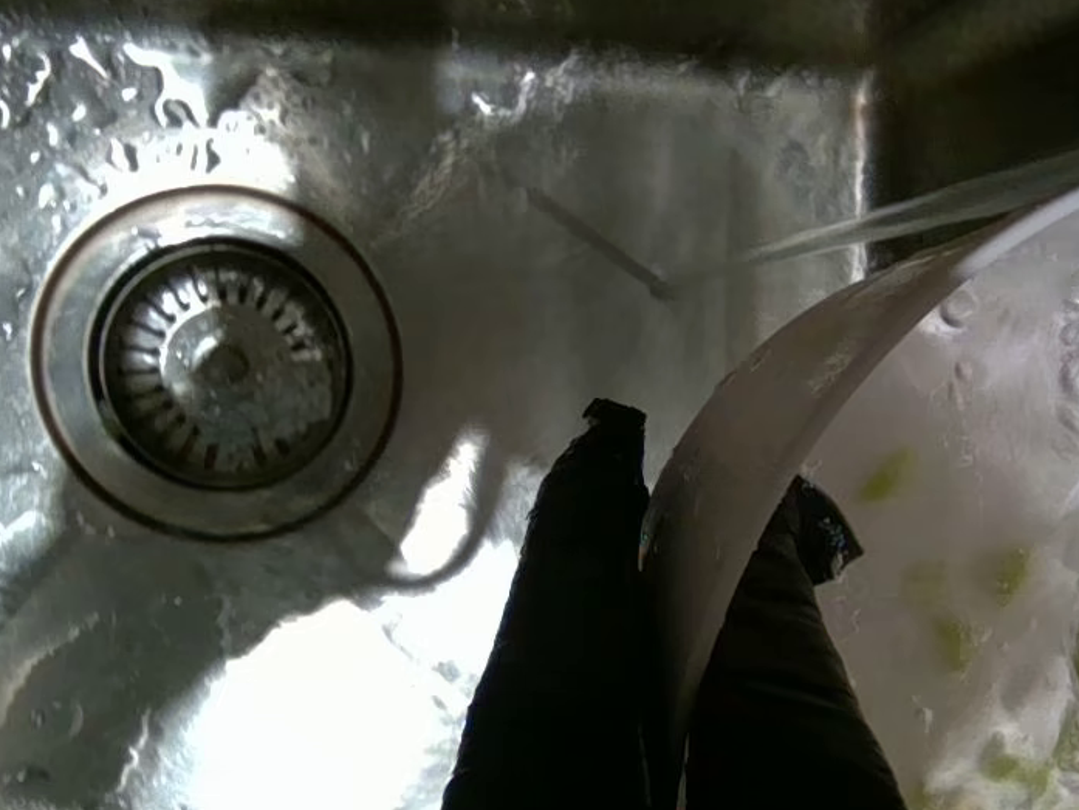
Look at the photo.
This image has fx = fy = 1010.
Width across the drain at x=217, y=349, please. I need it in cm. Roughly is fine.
The real width of the drain at x=217, y=349 is roughly 11 cm.
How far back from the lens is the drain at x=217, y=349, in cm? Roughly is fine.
The drain at x=217, y=349 lies at roughly 33 cm from the camera.
